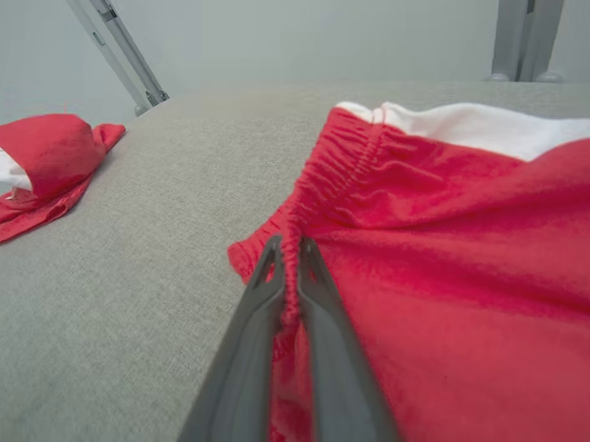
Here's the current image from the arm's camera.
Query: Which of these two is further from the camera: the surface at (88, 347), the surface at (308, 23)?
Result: the surface at (308, 23)
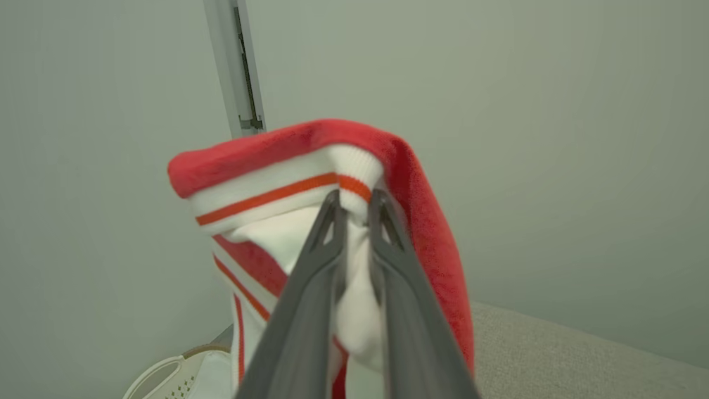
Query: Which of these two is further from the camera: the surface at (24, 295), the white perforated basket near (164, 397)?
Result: the white perforated basket near (164, 397)
